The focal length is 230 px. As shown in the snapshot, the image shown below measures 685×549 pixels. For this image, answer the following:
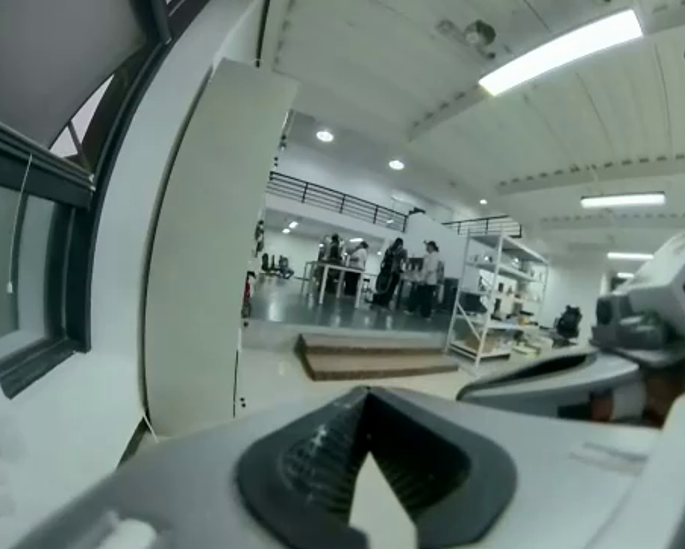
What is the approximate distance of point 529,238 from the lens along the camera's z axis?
11.698ft

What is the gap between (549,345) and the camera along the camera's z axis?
289.5cm

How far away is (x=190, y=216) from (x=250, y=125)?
0.466 metres

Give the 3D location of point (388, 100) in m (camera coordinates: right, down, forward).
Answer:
(0.463, -1.839, 2.039)

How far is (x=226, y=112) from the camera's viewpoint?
2.669 feet

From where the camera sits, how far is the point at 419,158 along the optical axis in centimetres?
264.4

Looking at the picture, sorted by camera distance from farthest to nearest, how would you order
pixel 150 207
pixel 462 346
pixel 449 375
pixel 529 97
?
pixel 462 346
pixel 449 375
pixel 529 97
pixel 150 207

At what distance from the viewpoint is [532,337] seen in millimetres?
3262

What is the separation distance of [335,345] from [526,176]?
3.434 metres

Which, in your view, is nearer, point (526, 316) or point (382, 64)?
point (382, 64)

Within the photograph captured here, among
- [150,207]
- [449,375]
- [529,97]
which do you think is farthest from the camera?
[449,375]

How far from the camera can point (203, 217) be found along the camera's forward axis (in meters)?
0.838

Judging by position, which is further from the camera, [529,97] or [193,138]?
[529,97]

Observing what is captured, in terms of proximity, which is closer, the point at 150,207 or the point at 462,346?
the point at 150,207

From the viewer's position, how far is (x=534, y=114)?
1505 millimetres

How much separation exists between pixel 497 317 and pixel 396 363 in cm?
231.5

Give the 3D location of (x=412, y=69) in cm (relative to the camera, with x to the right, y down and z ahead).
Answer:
(58.6, -180.6, 153.8)

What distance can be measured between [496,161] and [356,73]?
2.114 meters

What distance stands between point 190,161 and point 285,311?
213.2 centimetres

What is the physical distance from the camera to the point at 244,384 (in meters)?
1.468

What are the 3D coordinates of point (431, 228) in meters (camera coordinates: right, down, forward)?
(1.670, -0.883, 4.079)

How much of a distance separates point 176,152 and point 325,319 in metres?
2.271

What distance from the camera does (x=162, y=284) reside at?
2.605 ft
